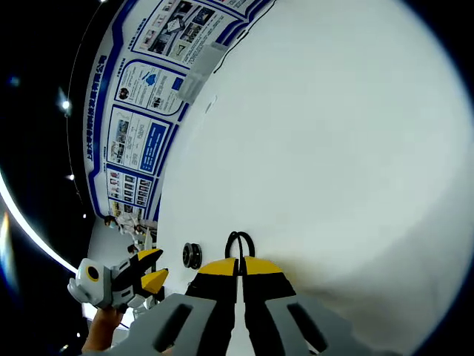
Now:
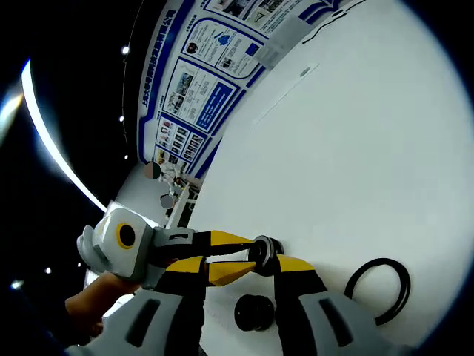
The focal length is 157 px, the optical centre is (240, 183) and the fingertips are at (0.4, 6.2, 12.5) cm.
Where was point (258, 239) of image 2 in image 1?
[185, 246]
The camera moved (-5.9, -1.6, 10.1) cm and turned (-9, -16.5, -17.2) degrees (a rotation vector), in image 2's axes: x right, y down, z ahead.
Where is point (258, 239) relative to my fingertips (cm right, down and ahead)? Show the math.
Same point in image 1: (185, 246)
Lens distortion: too large to triangulate
Depth by eye ≈ 16.1 cm
Right of the camera ≈ 2.0 cm
Down from the camera ≈ 6.1 cm
Offset = (right, down, depth) - fingertips = (2.0, 6.1, 16.1) - (0.4, 6.2, 12.5) = (1.6, -0.1, 3.6) cm
Between the fingers? no
